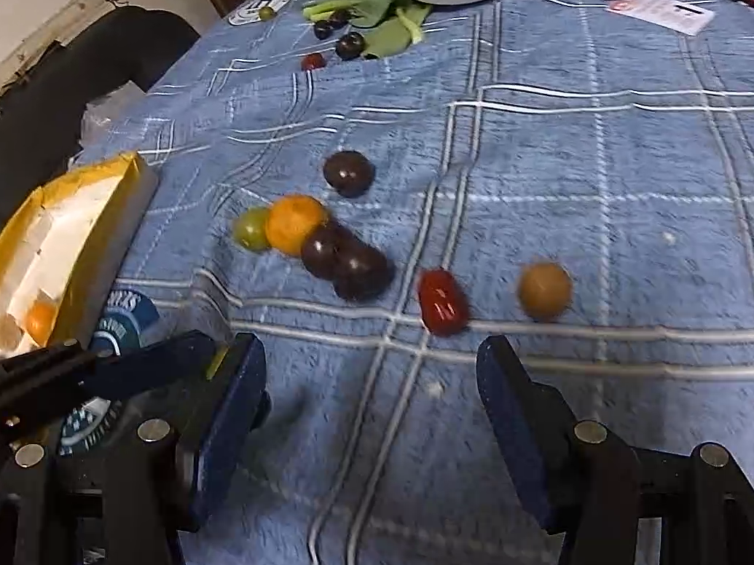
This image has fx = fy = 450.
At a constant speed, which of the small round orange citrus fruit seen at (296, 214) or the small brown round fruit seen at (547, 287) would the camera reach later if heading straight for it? the small round orange citrus fruit
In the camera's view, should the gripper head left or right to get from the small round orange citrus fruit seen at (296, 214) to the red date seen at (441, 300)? right
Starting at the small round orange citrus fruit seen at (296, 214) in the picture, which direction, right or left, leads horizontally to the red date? right
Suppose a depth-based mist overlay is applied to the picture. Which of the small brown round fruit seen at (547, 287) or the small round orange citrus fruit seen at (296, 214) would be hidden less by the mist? the small brown round fruit
